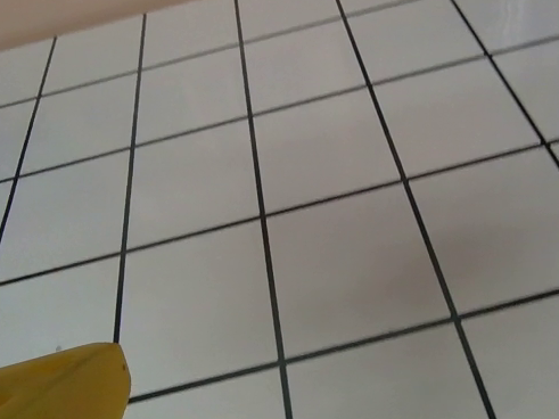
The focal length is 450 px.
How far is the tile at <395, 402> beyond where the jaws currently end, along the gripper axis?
Looks like 9.1cm.
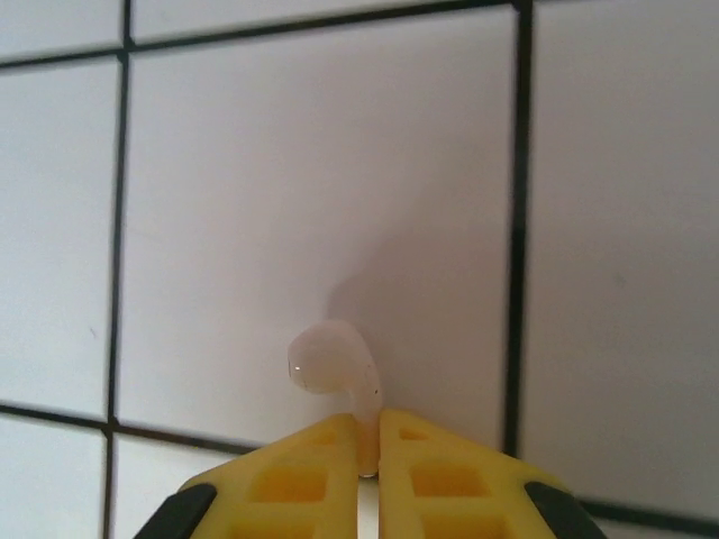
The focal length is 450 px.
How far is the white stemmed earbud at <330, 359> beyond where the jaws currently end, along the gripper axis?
Looks like 0.9cm.
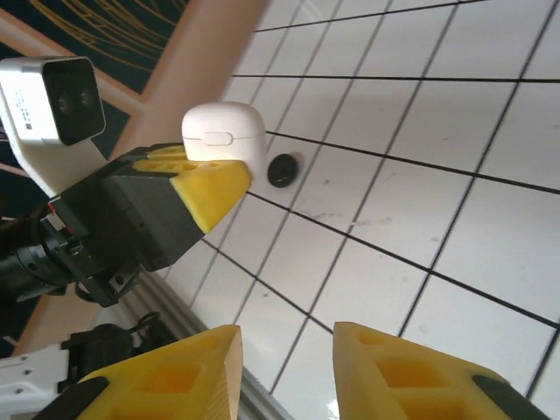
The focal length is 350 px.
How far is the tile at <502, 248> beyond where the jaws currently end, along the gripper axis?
Looks like 17.7cm.
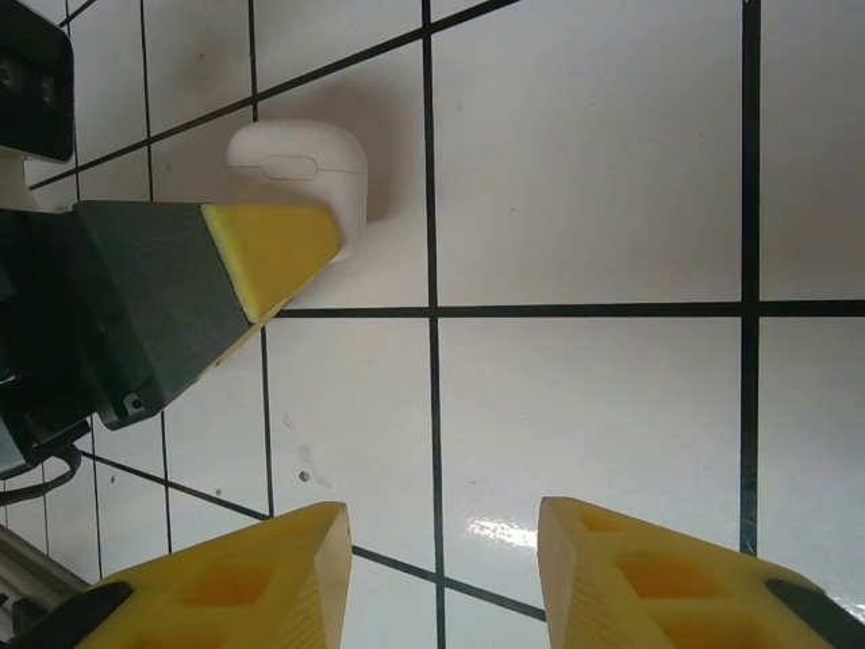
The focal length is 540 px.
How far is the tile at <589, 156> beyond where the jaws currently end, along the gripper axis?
Looks like 9.6cm.
